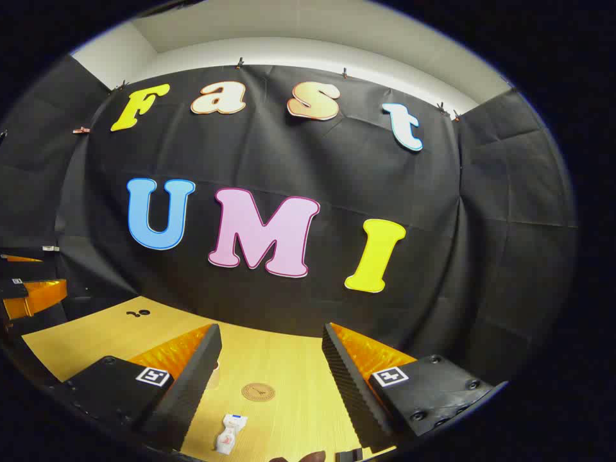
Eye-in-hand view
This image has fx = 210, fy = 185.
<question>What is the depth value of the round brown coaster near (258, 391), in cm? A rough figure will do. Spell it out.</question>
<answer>Thirty-eight centimetres</answer>
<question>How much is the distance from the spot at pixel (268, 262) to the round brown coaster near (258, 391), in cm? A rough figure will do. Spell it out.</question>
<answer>Forty-eight centimetres</answer>
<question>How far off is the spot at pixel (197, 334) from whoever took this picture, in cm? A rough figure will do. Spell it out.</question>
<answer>Eleven centimetres</answer>
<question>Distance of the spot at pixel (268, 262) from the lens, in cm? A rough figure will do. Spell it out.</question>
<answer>Sixty-nine centimetres</answer>
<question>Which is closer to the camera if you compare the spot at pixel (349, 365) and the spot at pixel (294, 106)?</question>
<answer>The spot at pixel (349, 365)</answer>
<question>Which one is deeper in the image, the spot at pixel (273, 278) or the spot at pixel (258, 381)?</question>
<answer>The spot at pixel (273, 278)</answer>
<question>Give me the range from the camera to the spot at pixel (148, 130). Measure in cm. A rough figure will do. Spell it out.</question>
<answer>Fifty-seven centimetres</answer>
